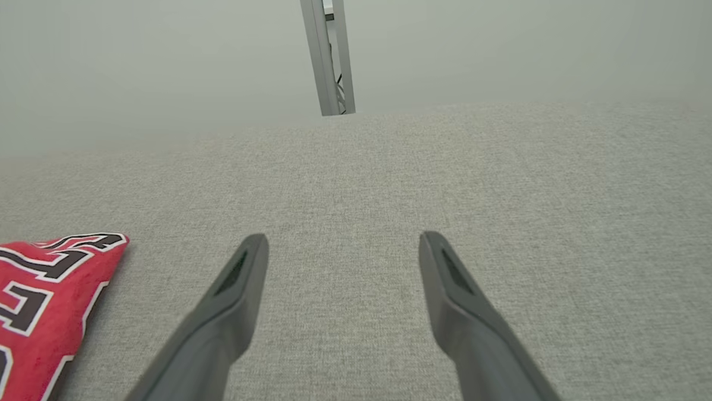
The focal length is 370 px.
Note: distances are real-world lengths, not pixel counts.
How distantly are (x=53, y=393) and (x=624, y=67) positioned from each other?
32.52 inches

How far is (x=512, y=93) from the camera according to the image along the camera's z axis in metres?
0.68

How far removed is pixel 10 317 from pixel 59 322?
0.066 feet

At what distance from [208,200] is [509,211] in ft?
0.69

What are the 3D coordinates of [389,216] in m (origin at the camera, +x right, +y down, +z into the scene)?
(0.021, 0.010, 0.241)

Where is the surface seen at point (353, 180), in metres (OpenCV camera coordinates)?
(-0.002, -0.015, 0.281)

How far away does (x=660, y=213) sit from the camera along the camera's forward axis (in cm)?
22.4

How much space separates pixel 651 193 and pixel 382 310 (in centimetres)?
19.0

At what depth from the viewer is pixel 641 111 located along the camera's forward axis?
34.7 centimetres

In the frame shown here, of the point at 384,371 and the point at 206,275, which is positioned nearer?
the point at 384,371

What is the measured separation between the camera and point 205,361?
0.216ft

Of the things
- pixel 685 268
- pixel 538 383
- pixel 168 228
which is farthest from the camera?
pixel 168 228

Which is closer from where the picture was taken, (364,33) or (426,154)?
(426,154)

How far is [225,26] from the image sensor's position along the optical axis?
620mm

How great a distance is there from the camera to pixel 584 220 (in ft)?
0.73

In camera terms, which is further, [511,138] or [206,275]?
[511,138]

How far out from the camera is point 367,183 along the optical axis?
0.28 metres

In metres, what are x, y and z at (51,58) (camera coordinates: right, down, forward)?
(-0.548, -0.258, 0.647)

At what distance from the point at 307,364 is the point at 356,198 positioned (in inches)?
4.88

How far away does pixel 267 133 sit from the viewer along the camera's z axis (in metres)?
0.38

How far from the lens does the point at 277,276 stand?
0.21m

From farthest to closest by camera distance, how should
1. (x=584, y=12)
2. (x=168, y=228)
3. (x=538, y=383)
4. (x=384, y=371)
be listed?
(x=584, y=12)
(x=168, y=228)
(x=384, y=371)
(x=538, y=383)

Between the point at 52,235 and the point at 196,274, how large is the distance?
0.456 feet
